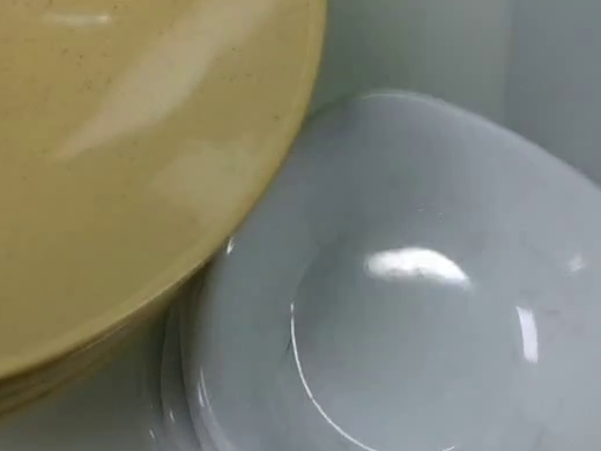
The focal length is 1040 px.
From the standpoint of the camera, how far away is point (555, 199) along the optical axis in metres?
0.310

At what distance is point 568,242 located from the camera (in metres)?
0.308

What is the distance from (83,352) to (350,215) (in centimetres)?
11.7

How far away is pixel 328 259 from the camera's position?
31.1 cm

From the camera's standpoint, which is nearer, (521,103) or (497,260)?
(497,260)

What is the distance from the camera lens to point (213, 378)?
0.278 m

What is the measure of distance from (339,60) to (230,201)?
0.611ft

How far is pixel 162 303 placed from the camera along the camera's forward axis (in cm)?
21.9

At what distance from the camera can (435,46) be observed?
0.421 metres

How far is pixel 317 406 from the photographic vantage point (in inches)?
12.02

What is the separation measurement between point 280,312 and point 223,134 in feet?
0.223

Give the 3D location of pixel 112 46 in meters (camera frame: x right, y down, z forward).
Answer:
(-0.052, -0.050, 0.294)

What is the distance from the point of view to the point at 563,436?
0.298 meters

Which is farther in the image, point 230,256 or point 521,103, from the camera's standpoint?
point 521,103

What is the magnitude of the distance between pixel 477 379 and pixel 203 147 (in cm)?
11.6

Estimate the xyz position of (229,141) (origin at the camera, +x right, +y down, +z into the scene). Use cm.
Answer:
(-1.7, -2.0, 25.0)

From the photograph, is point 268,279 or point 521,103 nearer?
point 268,279

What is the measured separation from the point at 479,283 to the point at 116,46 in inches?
5.02

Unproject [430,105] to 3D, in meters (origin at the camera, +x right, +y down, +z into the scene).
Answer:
(0.037, -0.034, 0.303)

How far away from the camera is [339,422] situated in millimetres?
306

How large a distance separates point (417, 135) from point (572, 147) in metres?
0.090
